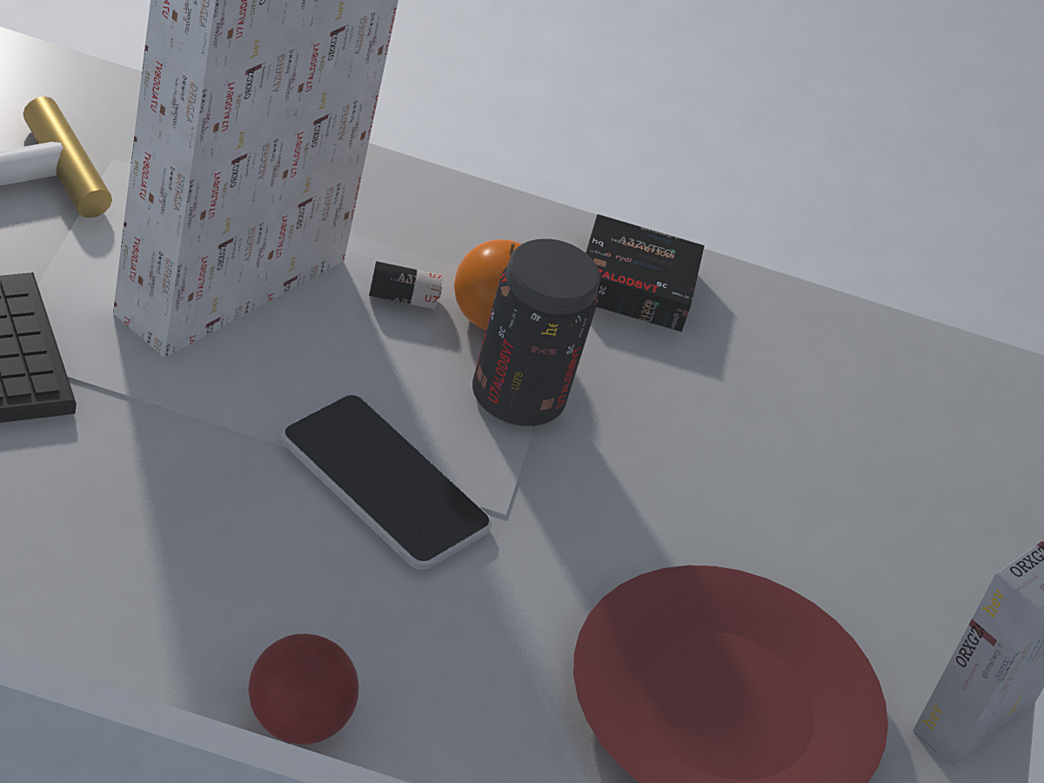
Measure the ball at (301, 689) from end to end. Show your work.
True size: about 6.6 cm
Opposite edges: (259, 722), (347, 655)
Apparent size = sqrt((347 - 259)^2 + (722 - 655)^2) = 111 px
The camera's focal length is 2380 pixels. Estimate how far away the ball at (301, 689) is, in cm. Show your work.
Depth = focal length * true size / apparent size = 2380 * 6.6 / 111 = 141.5 cm
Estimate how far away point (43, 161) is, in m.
1.747
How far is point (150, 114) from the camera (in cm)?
154.5
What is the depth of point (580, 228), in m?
1.856
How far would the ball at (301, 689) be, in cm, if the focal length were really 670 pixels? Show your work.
Depth = focal length * true size / apparent size = 670 * 6.6 / 111 = 39.8 cm
